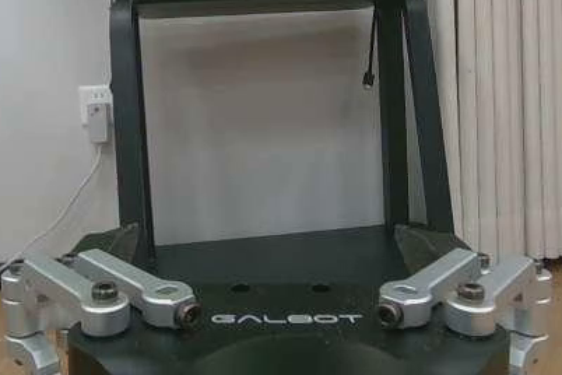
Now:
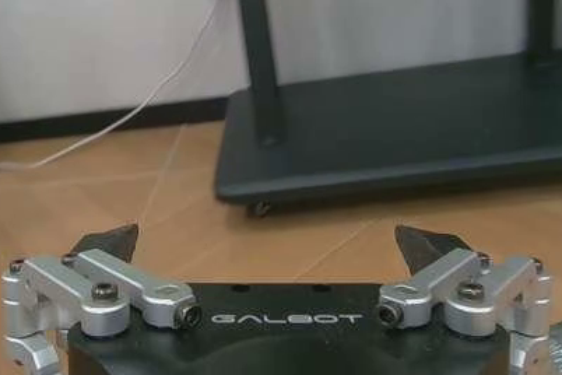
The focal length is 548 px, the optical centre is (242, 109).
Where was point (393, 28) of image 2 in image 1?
[267, 196]
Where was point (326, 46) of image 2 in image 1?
[203, 210]
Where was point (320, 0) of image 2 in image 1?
[200, 166]
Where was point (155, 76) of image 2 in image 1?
[27, 232]
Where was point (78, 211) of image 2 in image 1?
out of view
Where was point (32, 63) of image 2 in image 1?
out of view
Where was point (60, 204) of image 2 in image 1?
out of view
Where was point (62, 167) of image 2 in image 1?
out of view
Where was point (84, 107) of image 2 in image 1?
out of view
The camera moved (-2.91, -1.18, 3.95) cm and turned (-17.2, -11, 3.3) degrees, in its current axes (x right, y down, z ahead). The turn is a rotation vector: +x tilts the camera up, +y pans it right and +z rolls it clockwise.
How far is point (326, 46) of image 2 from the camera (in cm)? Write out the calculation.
In image 1: (203, 210)
Lens distortion: small
With the camera's turn undone = (203, 210) rotated by (17.2, 11, -3.3) degrees = (310, 43)
Shift in x = 310 - 326 = -16 px
Pixels from centre = 310 - 242 = 68 px
Depth = (focal length * move right - pixels from centre * move ahead) / shift = (548 * (-2.91) - 68 * 3.95) / (-16) = (-1594.68 - 268.6) / (-16) = -1863.28 / (-16) = 116.5 cm
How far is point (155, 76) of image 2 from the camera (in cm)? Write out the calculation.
In image 1: (27, 232)
Lens distortion: small
With the camera's turn undone = (27, 232) rotated by (17.2, 11, -3.3) degrees = (147, 71)
Shift in x = 147 - 155 = -8 px, too small to triangulate
Estimated depth ≈ 124.4 cm
